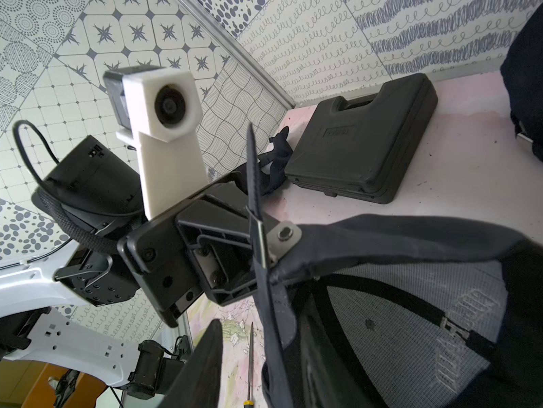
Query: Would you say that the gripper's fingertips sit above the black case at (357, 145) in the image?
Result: no
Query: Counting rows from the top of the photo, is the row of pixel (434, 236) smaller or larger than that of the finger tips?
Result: smaller
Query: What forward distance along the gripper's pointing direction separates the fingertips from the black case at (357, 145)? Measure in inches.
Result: roughly 12.0 inches
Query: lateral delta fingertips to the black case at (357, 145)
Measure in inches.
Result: right 6.2 inches
